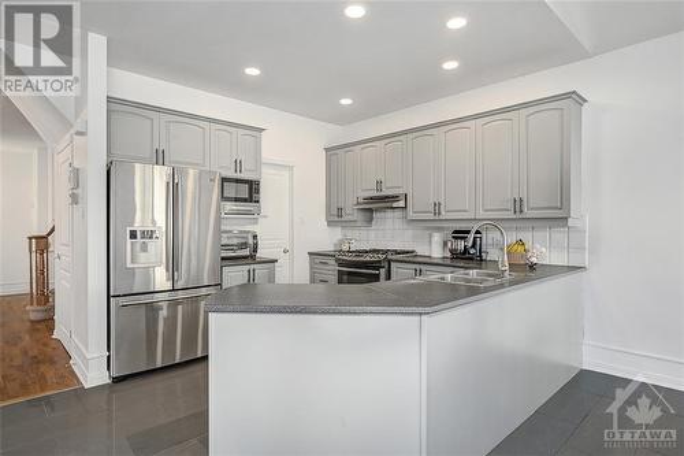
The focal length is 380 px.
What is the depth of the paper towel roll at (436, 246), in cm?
417.6
